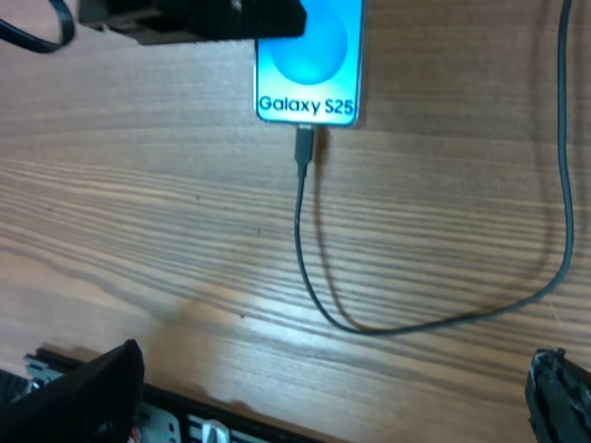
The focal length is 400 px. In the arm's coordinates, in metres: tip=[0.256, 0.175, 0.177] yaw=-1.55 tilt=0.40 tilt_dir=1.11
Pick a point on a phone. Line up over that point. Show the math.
Phone: pixel (308, 73)
Where the gripper would land: (437, 209)
Gap right in the image ~ -0.089 m
Gap up in the image ~ 0.087 m
Image right, in the arm's axes = (cos(yaw), sin(yaw)) = (cos(-1.55), sin(-1.55)) = (0.021, -1.000)
Image up, in the arm's axes = (-sin(yaw), cos(yaw)) = (1.000, 0.021)
Move = gap right * image right + gap up * image up = -0.089 * (0.021, -1.000) + 0.087 * (1.000, 0.021) = (0.085, 0.091) m
Goal = tip + move = (0.256, 0.175) + (0.085, 0.091) = (0.341, 0.266) m
Length of the move = sqrt(0.085**2 + 0.091**2) = 0.125 m
Lined up before moving (within 0.02 m)? 0.125 >= 0.02, so no
